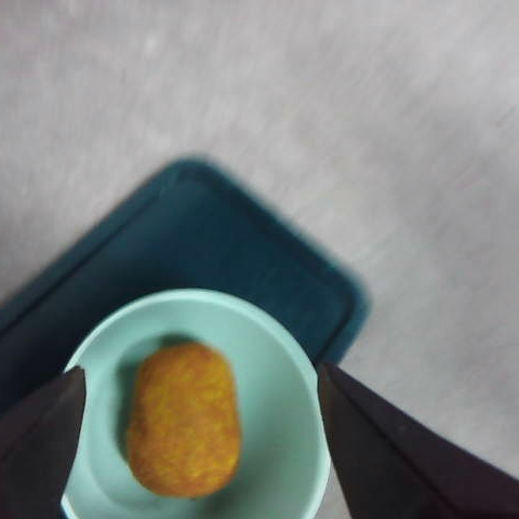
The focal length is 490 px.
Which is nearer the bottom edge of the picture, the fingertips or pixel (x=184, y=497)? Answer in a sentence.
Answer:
Pixel (x=184, y=497) is nearer the bottom of the picture than the fingertips.
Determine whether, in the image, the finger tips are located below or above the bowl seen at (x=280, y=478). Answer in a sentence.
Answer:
In the image, the finger tips are above the bowl seen at (x=280, y=478).
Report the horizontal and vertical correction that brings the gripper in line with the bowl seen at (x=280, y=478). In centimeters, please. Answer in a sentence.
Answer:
Move the gripper 3.4 centimetres to the right and 10.3 centimetres down.
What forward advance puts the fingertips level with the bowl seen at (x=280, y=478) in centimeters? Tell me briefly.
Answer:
7.3 centimetres or so.
